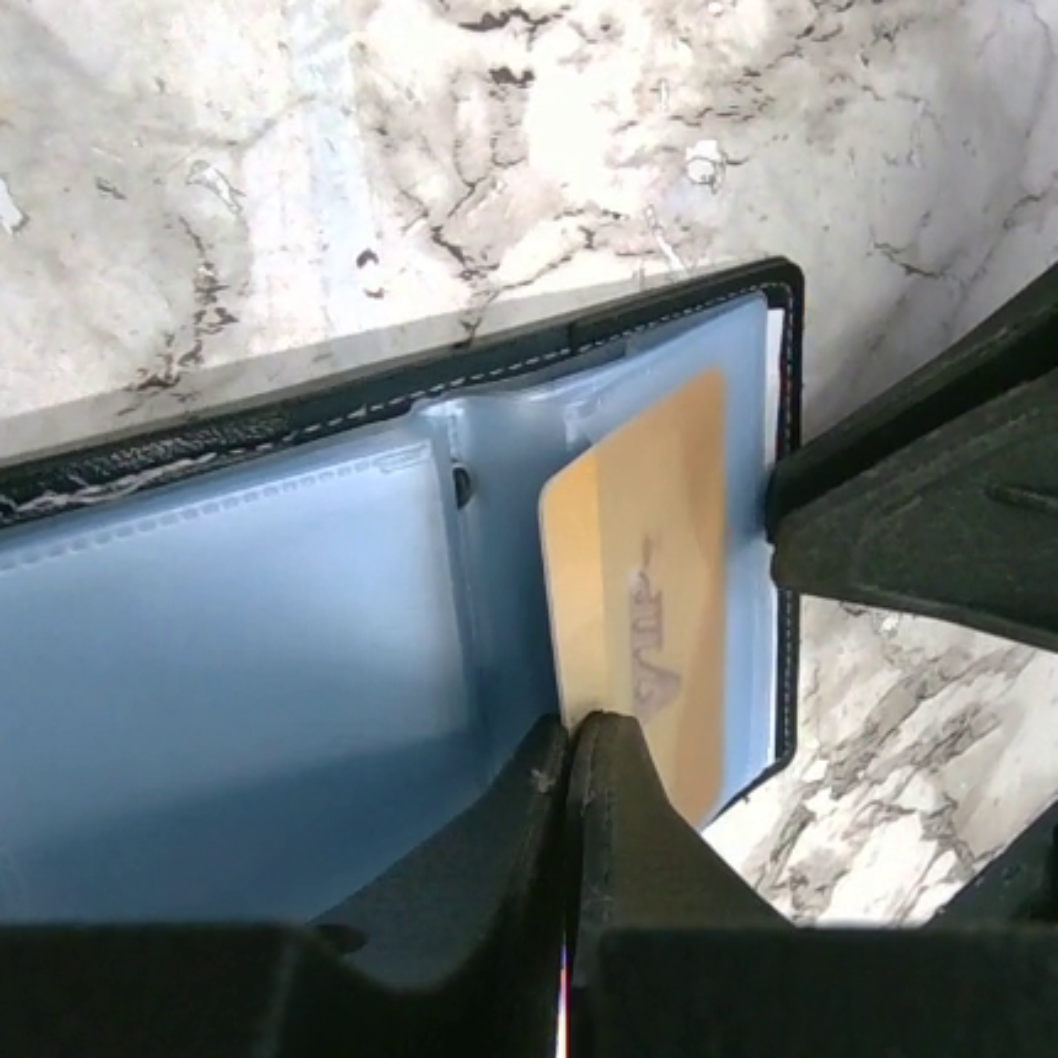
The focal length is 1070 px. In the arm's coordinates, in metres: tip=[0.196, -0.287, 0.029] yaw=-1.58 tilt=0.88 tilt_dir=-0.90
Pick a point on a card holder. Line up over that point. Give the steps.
Card holder: pixel (124, 677)
Going straight down, the gripper lands at: (484, 687)
Gap right in the picture ≈ -0.054 m
Gap up in the picture ≈ 0.024 m
Picture right, in the arm's axes = (cos(yaw), sin(yaw)) = (cos(-1.58), sin(-1.58)) = (-0.009, -1.000)
Picture up, in the arm's axes = (-sin(yaw), cos(yaw)) = (1.000, -0.009)
Move = gap right × picture right + gap up × picture up = -0.054 × (-0.009, -1.000) + 0.024 × (1.000, -0.009) = (0.024, 0.054) m
New position = tip + move = (0.196, -0.287) + (0.024, 0.054) = (0.220, -0.233) m
Length of the move = √(0.024² + 0.054²) = 0.059 m
Lined up already (within 0.02 m)? 0.059 ≥ 0.02, so no
